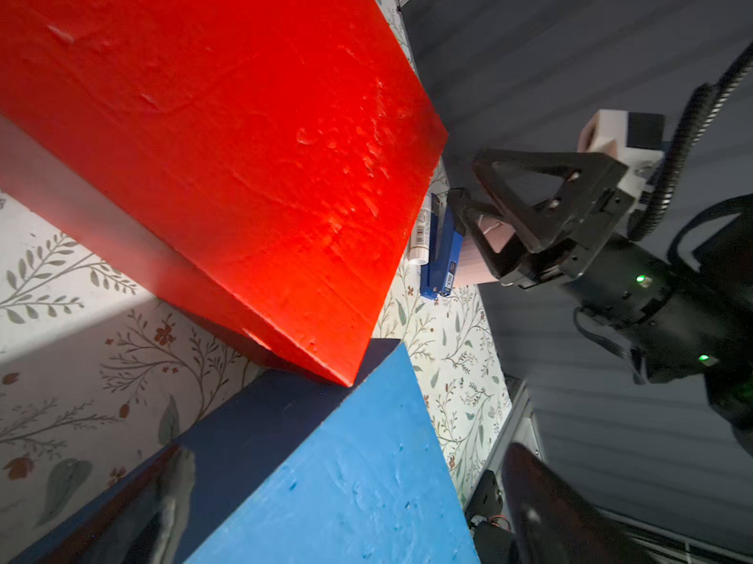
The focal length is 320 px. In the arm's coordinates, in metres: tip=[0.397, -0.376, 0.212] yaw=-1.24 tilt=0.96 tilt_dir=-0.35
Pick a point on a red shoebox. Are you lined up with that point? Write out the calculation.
Red shoebox: pixel (220, 133)
Going straight down, the gripper lands at: (167, 397)
Error right in the image: about -0.020 m (as if seen from straight overhead; perspective puts the point's pixel right of the landing spot)
Error up in the image: about 0.129 m
Image right, in the arm's axes = (cos(yaw), sin(yaw)) = (cos(-1.24), sin(-1.24)) = (0.325, -0.946)
Image up, in the arm's axes = (-sin(yaw), cos(yaw)) = (0.946, 0.325)
Move = error right * image right + error up * image up = -0.020 * (0.325, -0.946) + 0.129 * (0.946, 0.325) = (0.116, 0.061) m
New position = tip + move = (0.397, -0.376) + (0.116, 0.061) = (0.513, -0.315) m
Length of the move = sqrt(0.116^2 + 0.061^2) = 0.131 m
Lined up (within 0.02 m)? 0.131 >= 0.02, so no
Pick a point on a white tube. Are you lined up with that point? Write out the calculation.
White tube: pixel (418, 252)
Going straight down, the gripper lands at: (167, 397)
Error right in the image: about 0.289 m
Error up in the image: about 0.153 m
Image right, in the arm's axes = (cos(yaw), sin(yaw)) = (cos(-1.24), sin(-1.24)) = (0.325, -0.946)
Image up, in the arm's axes = (-sin(yaw), cos(yaw)) = (0.946, 0.325)
Move = error right * image right + error up * image up = 0.289 * (0.325, -0.946) + 0.153 * (0.946, 0.325) = (0.239, -0.224) m
New position = tip + move = (0.397, -0.376) + (0.239, -0.224) = (0.636, -0.600) m
Length of the move = sqrt(0.239^2 + (-0.224)^2) = 0.328 m
Lined up (within 0.02 m)? 0.328 >= 0.02, so no
